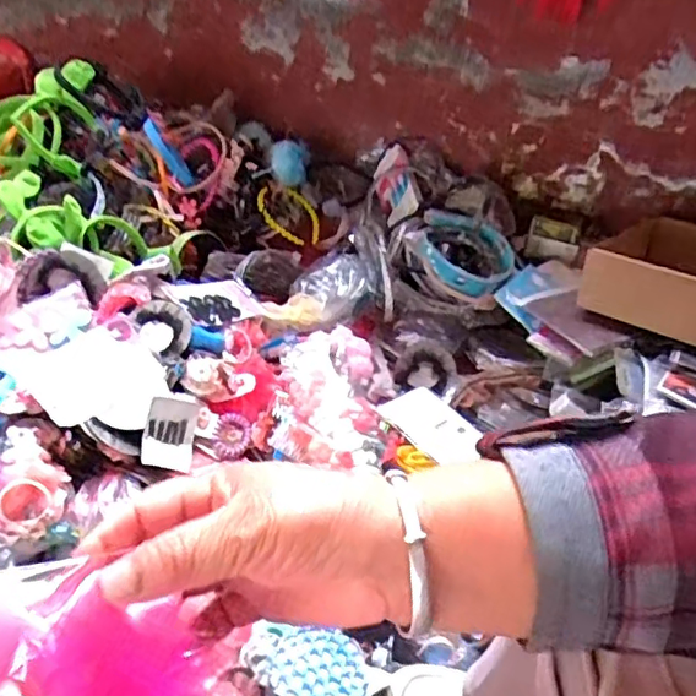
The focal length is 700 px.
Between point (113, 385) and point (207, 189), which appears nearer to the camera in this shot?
point (113, 385)

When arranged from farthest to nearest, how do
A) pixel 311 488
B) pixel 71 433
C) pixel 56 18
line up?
1. pixel 56 18
2. pixel 71 433
3. pixel 311 488

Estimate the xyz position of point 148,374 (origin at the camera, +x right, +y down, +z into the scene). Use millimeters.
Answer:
(-245, 32, 861)

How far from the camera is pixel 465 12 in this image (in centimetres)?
118.4

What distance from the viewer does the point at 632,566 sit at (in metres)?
0.269

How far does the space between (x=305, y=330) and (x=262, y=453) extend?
0.214 metres

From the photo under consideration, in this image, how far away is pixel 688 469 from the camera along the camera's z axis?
0.920ft

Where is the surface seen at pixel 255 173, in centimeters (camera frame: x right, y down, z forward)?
(-16.5, -31.2, 124.8)

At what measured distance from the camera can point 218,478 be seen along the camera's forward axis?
0.966 feet

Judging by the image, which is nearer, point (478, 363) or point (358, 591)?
point (358, 591)

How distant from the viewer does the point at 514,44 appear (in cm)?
118.0

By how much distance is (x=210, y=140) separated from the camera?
3.880 ft

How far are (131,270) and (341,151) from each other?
1.959 ft

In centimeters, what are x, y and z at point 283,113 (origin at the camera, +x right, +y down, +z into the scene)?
(-13.7, -50.1, 149.3)

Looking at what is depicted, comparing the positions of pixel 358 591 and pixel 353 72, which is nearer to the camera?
pixel 358 591

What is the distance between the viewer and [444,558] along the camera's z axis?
0.891ft

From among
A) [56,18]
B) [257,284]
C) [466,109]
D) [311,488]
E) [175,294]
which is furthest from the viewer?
[56,18]

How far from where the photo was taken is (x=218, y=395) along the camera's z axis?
34.82 inches

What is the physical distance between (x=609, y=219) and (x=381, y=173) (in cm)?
45.0

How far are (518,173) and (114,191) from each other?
2.441 feet

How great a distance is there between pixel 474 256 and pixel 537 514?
914 millimetres

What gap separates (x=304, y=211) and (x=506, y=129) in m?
0.403

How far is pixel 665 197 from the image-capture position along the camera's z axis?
1.265 m
